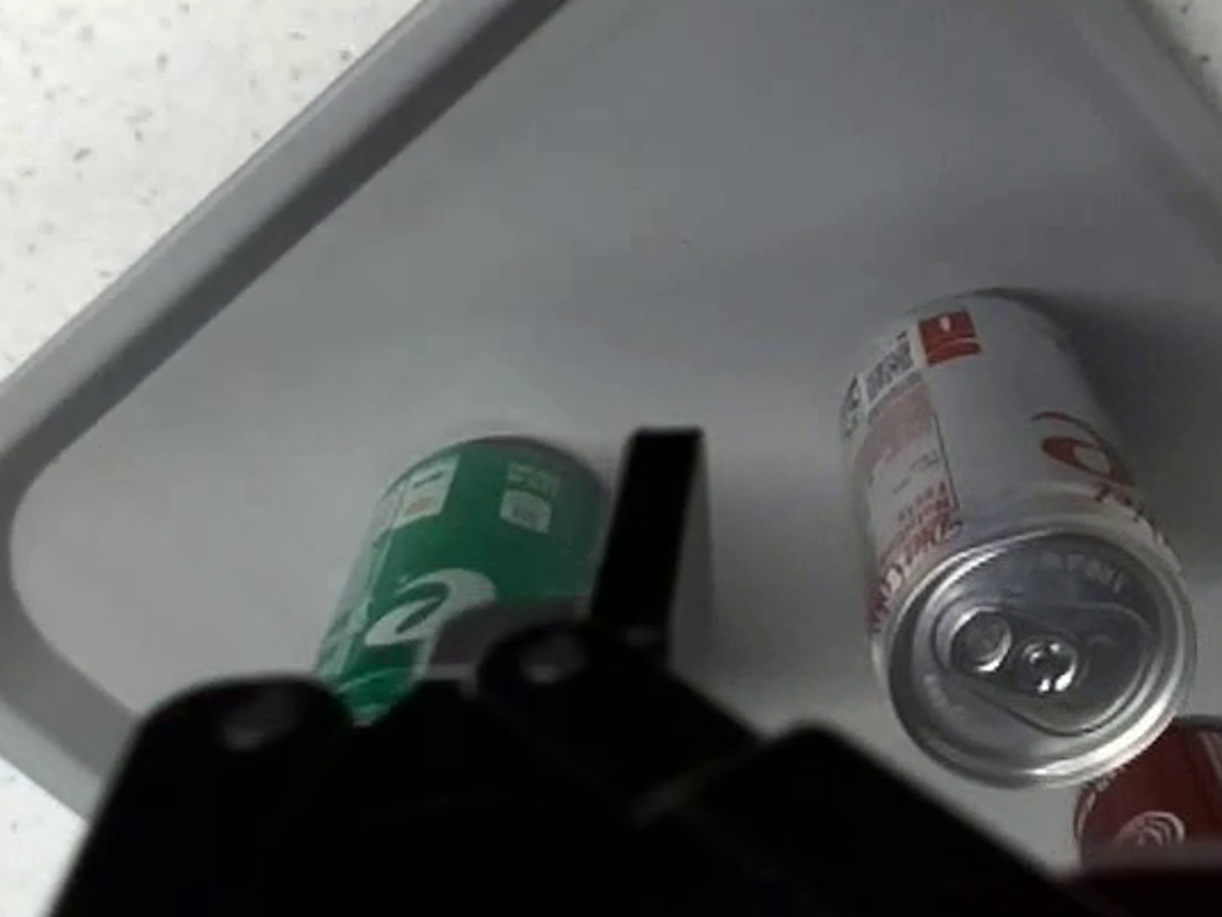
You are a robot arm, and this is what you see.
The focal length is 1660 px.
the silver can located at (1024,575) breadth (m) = 0.052
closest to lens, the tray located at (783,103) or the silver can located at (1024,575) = silver can
